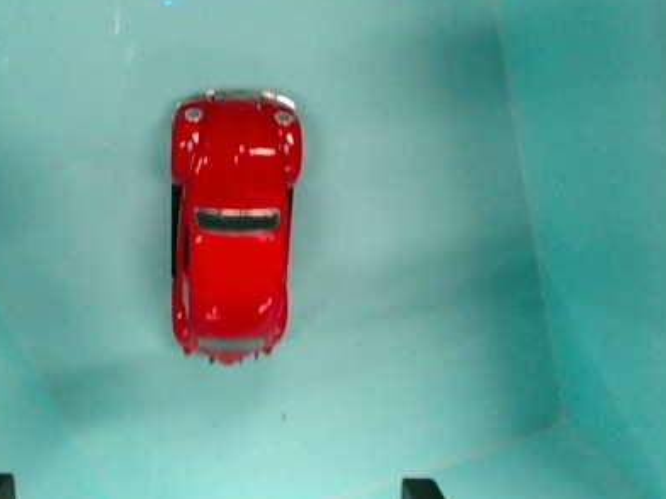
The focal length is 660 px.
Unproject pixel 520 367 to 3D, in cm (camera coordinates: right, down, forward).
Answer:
(8.0, 5.1, 29.2)

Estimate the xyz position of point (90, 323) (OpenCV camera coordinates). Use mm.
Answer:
(-93, 28, 243)

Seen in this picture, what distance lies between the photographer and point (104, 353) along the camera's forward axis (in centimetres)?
24.8

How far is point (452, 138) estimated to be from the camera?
0.812 feet

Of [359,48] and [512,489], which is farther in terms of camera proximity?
[512,489]

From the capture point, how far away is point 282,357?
0.870ft

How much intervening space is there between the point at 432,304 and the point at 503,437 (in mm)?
79

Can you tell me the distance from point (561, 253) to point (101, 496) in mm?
212

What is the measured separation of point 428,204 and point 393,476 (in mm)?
128

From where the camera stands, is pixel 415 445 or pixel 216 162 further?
pixel 415 445

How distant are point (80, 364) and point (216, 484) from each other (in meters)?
0.083

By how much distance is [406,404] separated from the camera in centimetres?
28.7

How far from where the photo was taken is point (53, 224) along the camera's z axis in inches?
8.91

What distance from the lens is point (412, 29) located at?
0.230 meters

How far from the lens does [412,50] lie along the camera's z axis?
23.2 centimetres

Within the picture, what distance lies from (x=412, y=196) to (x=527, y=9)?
7.4 cm

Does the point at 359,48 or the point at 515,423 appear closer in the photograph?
the point at 359,48

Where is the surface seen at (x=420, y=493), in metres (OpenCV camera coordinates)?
(0.018, 0.052, 0.143)

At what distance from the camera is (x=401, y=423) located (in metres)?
0.290

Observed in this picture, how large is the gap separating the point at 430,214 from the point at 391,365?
2.62 inches

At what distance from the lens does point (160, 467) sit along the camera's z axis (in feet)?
0.896
